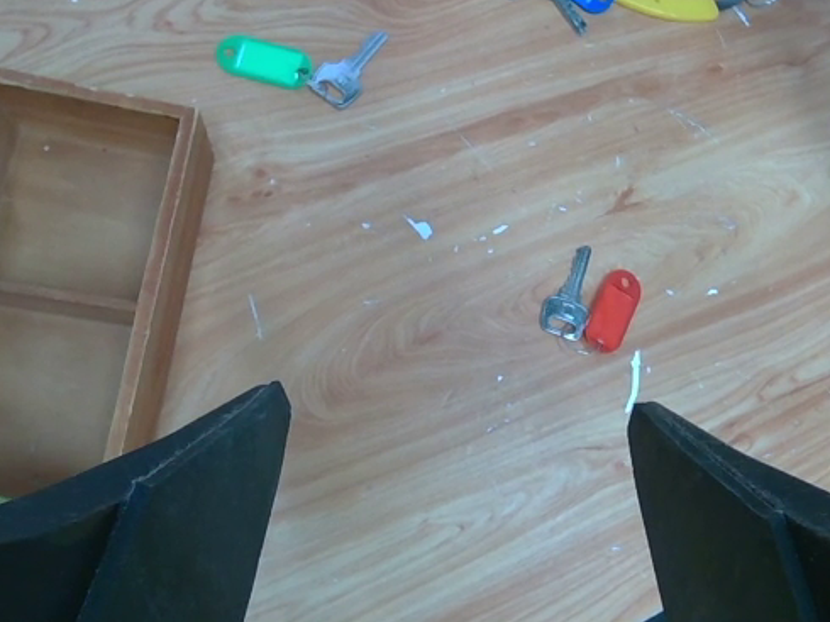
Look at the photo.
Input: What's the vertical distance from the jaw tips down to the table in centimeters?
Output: The drop is 17.6 centimetres.
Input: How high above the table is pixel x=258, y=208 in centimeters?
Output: Its height is 0.0 centimetres.
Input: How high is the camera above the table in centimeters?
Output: The camera is at 32.3 centimetres.
